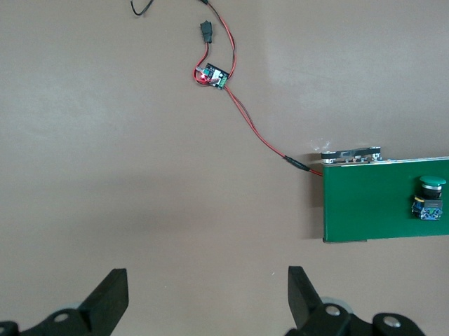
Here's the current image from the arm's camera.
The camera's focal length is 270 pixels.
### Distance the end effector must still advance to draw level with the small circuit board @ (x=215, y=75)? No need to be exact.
39 cm

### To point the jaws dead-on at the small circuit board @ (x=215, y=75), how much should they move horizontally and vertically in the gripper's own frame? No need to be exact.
1 cm left, 22 cm up

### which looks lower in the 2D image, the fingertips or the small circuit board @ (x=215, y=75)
the fingertips

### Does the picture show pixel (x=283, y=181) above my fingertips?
yes

